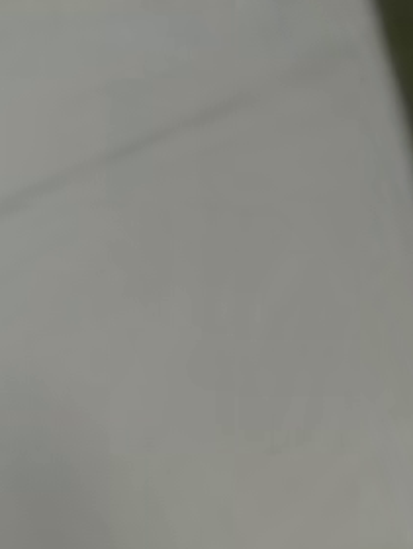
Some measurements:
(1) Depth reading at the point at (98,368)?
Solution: 22.8 cm
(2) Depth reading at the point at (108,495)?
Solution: 23.4 cm
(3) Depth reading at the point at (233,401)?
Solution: 23.7 cm
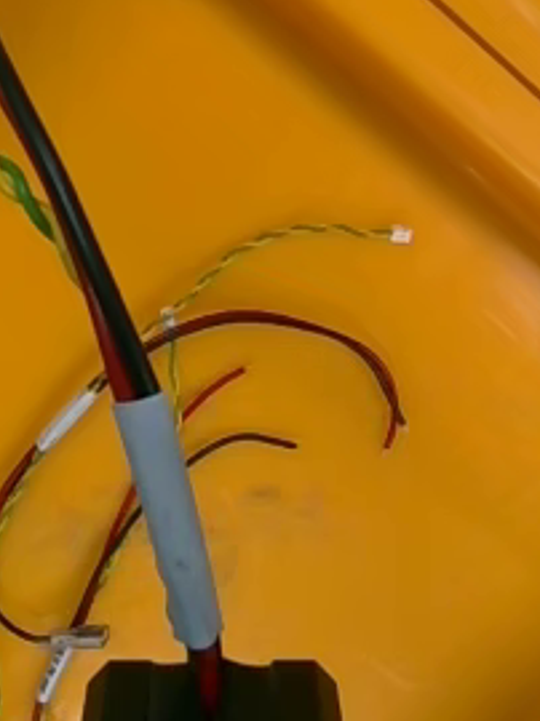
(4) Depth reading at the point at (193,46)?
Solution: 27.2 cm
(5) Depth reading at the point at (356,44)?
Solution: 21.8 cm
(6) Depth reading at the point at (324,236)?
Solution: 29.6 cm
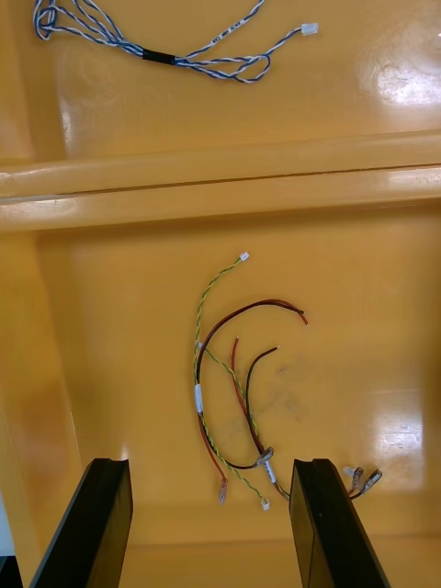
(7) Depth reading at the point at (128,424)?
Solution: 27.6 cm
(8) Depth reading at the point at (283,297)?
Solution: 25.0 cm
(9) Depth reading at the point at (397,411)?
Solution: 26.9 cm
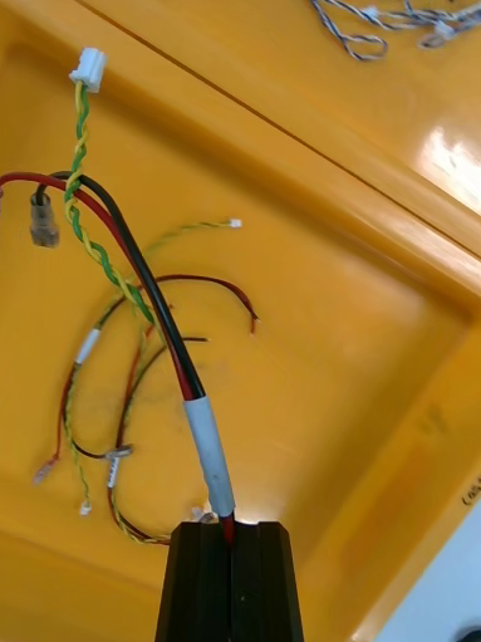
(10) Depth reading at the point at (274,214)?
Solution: 27.3 cm
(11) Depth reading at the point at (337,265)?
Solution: 28.8 cm
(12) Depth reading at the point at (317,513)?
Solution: 34.1 cm
